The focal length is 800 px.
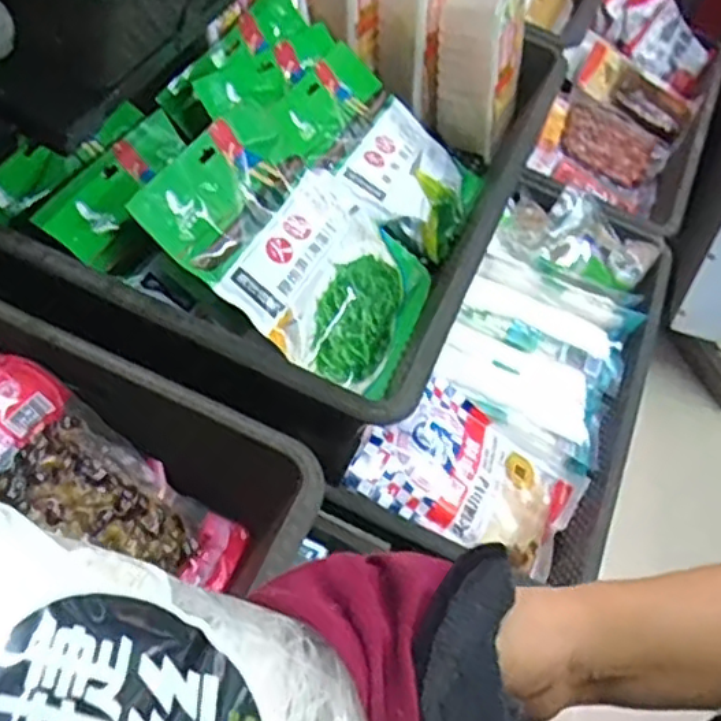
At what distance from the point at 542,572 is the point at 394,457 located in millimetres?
200

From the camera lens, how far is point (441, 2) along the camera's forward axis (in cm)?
79.9

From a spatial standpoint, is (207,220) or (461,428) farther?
(461,428)

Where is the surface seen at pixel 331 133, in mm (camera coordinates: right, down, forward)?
(-28, -218, 773)

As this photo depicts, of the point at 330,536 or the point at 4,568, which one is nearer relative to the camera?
the point at 4,568

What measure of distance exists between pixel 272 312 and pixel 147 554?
19.3cm

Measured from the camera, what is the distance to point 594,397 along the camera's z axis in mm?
961

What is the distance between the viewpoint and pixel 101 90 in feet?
1.616

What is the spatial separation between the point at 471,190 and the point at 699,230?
882 mm

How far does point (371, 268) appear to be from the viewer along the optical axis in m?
0.658

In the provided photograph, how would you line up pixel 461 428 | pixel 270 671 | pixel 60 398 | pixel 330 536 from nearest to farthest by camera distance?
pixel 270 671, pixel 60 398, pixel 330 536, pixel 461 428

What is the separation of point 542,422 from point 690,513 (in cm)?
131.3

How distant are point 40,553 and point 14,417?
1.022 ft

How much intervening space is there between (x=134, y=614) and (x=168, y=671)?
0.019 metres

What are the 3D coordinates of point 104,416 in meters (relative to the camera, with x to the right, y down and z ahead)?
(-0.183, 0.040, 0.569)

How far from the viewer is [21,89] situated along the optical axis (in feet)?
1.591

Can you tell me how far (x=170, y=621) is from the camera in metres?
0.244

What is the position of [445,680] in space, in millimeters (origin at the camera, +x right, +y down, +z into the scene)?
(29, 108, 269)

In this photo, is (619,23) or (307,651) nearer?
(307,651)

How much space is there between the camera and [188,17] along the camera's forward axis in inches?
22.31

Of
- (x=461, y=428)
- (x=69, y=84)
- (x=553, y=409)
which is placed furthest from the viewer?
(x=553, y=409)

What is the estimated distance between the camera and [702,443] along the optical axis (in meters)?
1.910

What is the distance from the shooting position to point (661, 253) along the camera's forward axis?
3.558 feet
